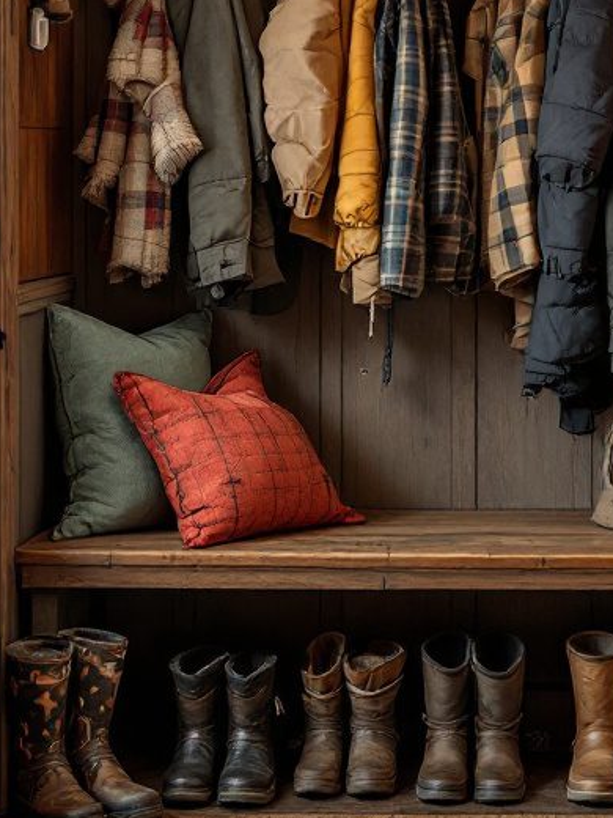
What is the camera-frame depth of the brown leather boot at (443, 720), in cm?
351.4
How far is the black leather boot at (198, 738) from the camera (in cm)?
351.0
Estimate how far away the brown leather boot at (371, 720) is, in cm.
350.4
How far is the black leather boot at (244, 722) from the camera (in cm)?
348.9
